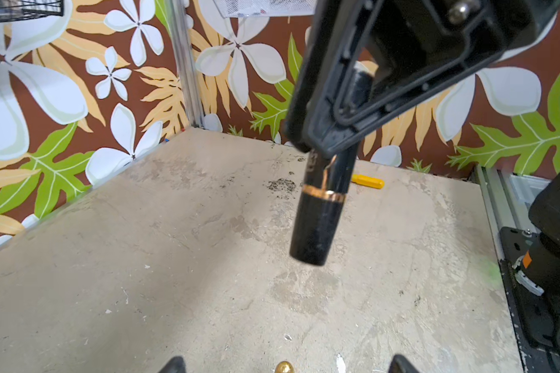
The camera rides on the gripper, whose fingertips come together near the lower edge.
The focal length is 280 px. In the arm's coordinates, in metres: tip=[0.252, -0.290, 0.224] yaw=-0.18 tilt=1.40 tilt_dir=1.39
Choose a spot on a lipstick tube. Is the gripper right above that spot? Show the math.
Lipstick tube: pixel (316, 225)
Going straight down, the gripper lands: below the picture
Gap right in the picture ≈ 0.011 m
Gap up in the picture ≈ 0.047 m
Picture right, in the arm's axes = (cos(yaw), sin(yaw)) = (cos(-0.18), sin(-0.18)) = (0.984, -0.179)
Picture up, in the arm's axes = (-sin(yaw), cos(yaw)) = (0.179, 0.984)
Move = gap right × picture right + gap up × picture up = 0.011 × (0.984, -0.179) + 0.047 × (0.179, 0.984) = (0.019, 0.044) m
New position = tip + move = (0.252, -0.290) + (0.019, 0.044) = (0.271, -0.246) m
Distance to move = √(0.019² + 0.044²) = 0.048 m
Lined up (within 0.02 m)? 0.048 ≥ 0.02, so no
